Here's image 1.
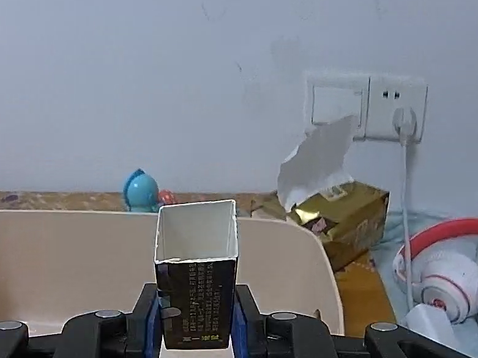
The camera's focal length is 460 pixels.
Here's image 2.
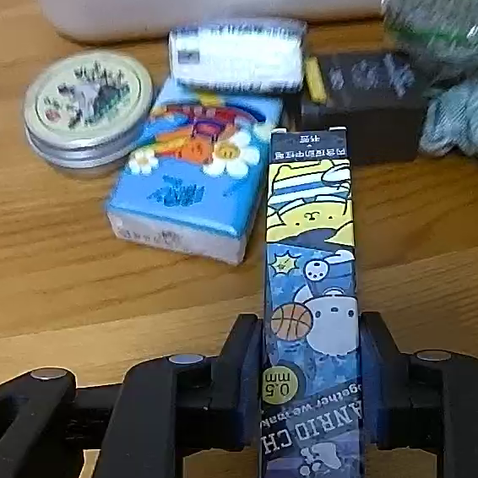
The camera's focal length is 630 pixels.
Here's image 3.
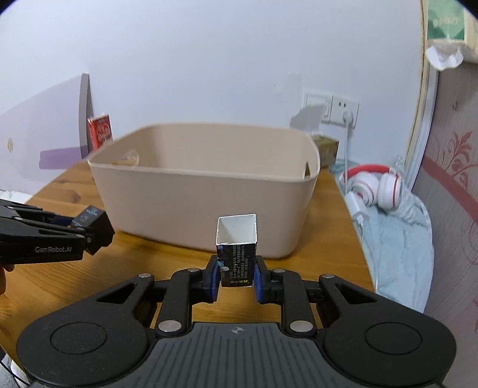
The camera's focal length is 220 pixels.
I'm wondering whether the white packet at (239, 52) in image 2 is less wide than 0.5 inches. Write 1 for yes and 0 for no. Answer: 0
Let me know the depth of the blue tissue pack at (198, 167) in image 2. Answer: The distance from the camera to the blue tissue pack at (198, 167) in image 2 is 8.3 inches.
